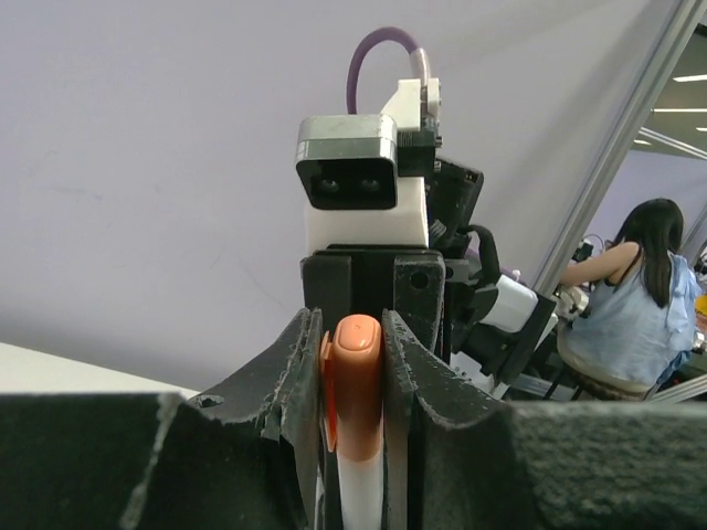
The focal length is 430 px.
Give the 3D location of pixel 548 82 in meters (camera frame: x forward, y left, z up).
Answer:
(0.582, -0.263, 0.254)

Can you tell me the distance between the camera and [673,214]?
151.6cm

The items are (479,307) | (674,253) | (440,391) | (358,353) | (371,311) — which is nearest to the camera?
(440,391)

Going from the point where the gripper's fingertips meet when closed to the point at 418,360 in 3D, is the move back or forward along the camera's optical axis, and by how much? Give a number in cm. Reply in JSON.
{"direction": "back", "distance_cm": 5.1}

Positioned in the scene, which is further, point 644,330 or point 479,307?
point 644,330

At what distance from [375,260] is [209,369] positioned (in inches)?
27.62

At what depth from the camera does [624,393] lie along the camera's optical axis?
1.69 meters

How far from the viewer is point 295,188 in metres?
0.66

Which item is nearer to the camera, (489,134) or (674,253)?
(489,134)

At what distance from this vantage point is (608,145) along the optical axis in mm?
611

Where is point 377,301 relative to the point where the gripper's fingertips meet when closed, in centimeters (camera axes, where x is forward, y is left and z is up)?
(4.3, -1.0, 0.4)

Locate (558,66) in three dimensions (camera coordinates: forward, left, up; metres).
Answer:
(0.572, -0.273, 0.271)

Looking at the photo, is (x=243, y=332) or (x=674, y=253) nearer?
(x=243, y=332)

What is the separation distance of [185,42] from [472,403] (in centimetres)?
66.1

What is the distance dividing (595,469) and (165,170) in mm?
719

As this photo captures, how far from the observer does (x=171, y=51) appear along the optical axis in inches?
23.26

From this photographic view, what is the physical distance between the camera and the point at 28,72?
610 mm

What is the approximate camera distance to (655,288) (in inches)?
58.88

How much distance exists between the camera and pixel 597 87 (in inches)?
23.01

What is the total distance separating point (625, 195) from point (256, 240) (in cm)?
218.7

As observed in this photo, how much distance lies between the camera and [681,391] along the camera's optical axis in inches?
91.57

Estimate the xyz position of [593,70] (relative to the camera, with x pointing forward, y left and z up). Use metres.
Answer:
(0.574, -0.321, 0.267)

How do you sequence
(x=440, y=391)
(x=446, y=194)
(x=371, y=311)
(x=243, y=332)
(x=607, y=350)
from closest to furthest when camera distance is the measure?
(x=440, y=391) → (x=371, y=311) → (x=446, y=194) → (x=243, y=332) → (x=607, y=350)

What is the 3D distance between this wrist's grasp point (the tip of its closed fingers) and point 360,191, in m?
0.07

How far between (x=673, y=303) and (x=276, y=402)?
183.0 cm

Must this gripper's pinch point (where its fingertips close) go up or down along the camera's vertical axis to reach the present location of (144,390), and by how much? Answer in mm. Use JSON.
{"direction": "down", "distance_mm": 181}

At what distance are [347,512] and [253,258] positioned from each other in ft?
1.96
